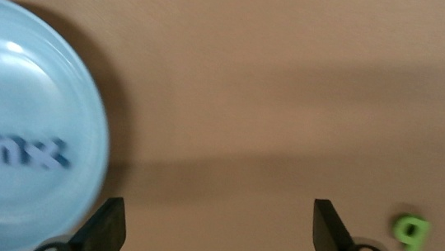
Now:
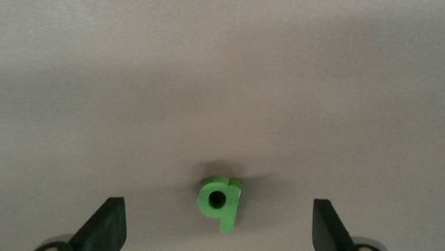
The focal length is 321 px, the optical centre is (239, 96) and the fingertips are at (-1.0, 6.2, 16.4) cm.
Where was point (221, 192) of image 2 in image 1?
[413, 224]
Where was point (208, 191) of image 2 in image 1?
[405, 224]
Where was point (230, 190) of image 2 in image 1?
[420, 223]
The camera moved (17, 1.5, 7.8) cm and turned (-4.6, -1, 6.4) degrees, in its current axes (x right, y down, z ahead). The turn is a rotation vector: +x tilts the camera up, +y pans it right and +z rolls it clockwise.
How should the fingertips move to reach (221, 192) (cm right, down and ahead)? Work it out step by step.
Match in image 1: (413, 224)
Lens distortion: small
Without the rotation = (413, 224) rotated by (4.6, 1, -6.4) degrees = (427, 176)
Parallax in x = 427 - 221 = 206 px
Pixels from centre = 427 - 239 = 188 px
Depth = (focal length · move right - pixels from centre · move ahead) / parallax = (321 · 17 - 188 · 7.8) / 206 = (5457 - 1466.4) / 206 = 3990.6 / 206 = 19.4 cm
Right of the camera = (x - centre x) · depth / focal length = (221 - 239) · 19.4 / 321 = -1.1 cm
Down from the camera = (y - centre y) · depth / focal length = (192 - 96) · 19.4 / 321 = 5.8 cm
Offset = (right, down, depth) - fingertips = (-1.1, 5.8, 19.4) - (-1.0, 6.2, 16.4) = (-0.1, -0.4, 3.0) cm
Would the fingertips close on that exact spot? no
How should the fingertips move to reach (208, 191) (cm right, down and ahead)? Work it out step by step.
Match in image 1: (405, 224)
Lens distortion: small
Without the rotation = (405, 224) rotated by (4.6, 1, -6.4) degrees = (419, 177)
Parallax in x = 419 - 208 = 211 px
Pixels from centre = 419 - 239 = 180 px
Depth = (focal length · move right - pixels from centre · move ahead) / parallax = (321 · 17 - 180 · 7.8) / 211 = (5457 - 1404) / 211 = 4053 / 211 = 19.2 cm
Right of the camera = (x - centre x) · depth / focal length = (208 - 239) · 19.2 / 321 = -1.9 cm
Down from the camera = (y - centre y) · depth / focal length = (191 - 96) · 19.2 / 321 = 5.7 cm
Offset = (right, down, depth) - fingertips = (-1.9, 5.7, 19.2) - (-1.0, 6.2, 16.4) = (-0.9, -0.5, 2.8) cm
Would the fingertips close on that exact spot? no
